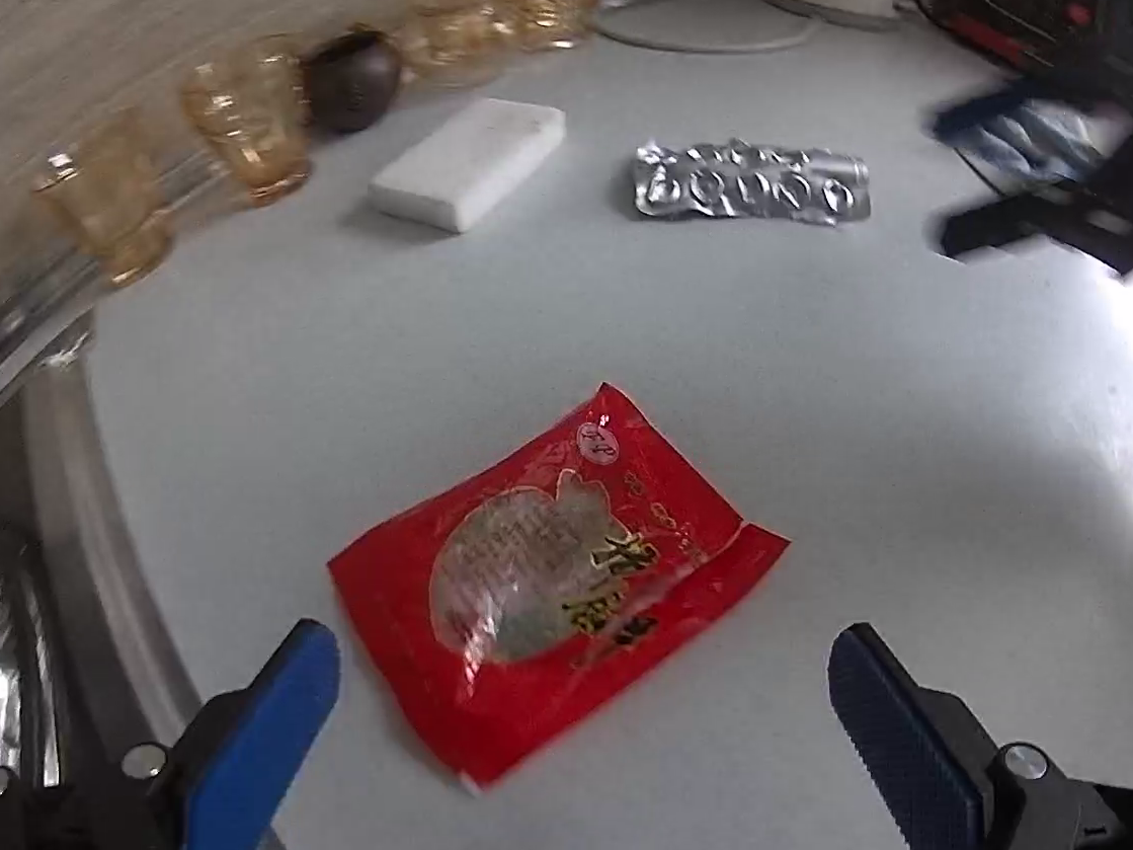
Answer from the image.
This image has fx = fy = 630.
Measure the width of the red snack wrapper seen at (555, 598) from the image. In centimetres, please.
About 11.6 cm, judging by the image.
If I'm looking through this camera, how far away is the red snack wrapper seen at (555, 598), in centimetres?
Somewhere near 17.5 cm.
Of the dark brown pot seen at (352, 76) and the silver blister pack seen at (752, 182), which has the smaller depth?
Closer: the silver blister pack
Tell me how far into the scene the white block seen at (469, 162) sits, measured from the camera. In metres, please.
Estimated at 0.281 m.
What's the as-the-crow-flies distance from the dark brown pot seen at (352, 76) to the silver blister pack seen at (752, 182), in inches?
approx 9.8 in
